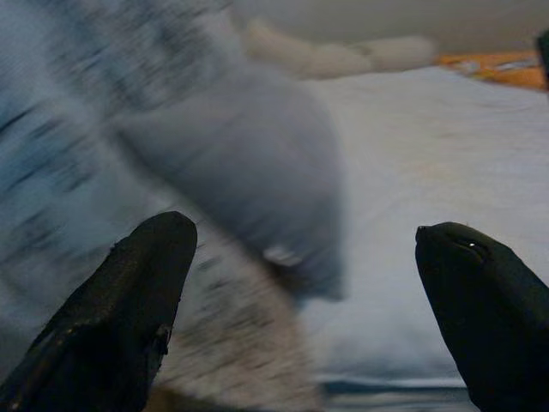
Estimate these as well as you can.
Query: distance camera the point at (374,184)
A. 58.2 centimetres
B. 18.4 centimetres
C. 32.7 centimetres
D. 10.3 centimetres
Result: A. 58.2 centimetres
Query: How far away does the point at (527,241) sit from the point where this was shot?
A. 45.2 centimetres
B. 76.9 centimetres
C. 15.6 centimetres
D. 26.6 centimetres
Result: A. 45.2 centimetres
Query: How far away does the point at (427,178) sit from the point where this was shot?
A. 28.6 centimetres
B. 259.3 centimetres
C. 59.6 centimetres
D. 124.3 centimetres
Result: C. 59.6 centimetres
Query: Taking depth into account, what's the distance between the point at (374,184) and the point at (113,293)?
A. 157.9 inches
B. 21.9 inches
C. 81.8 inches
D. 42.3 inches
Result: B. 21.9 inches
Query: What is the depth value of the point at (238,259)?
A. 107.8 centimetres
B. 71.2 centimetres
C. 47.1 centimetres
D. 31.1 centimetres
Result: D. 31.1 centimetres
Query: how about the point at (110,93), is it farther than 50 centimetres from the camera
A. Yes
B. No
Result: B. No
